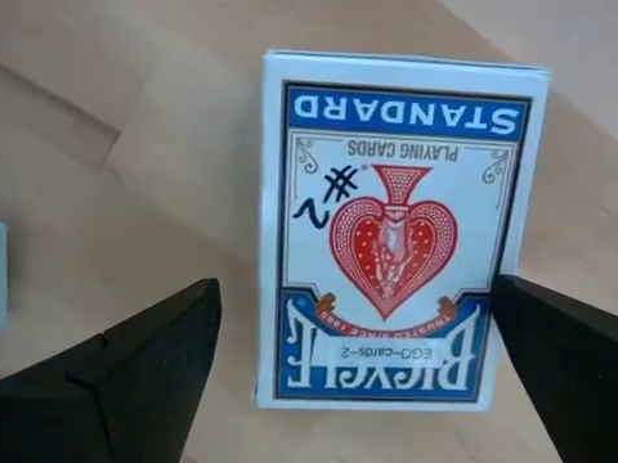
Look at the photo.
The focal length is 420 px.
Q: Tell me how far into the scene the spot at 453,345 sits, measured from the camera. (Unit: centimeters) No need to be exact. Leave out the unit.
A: 11
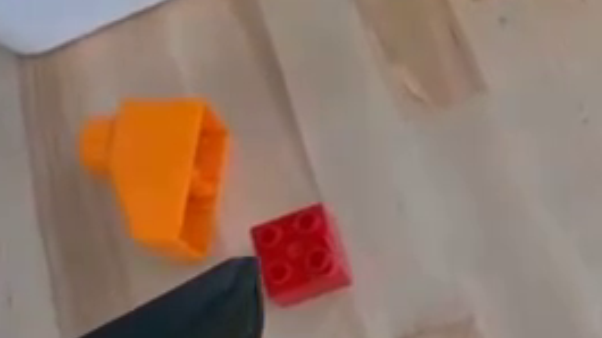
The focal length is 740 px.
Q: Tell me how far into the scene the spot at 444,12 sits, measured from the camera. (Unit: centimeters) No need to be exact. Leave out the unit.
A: 35
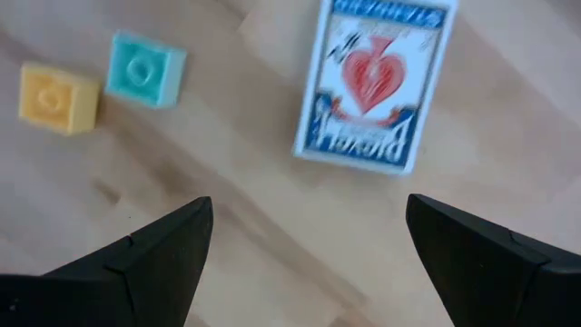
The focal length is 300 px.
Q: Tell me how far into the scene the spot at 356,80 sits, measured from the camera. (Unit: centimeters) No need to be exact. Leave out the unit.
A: 16
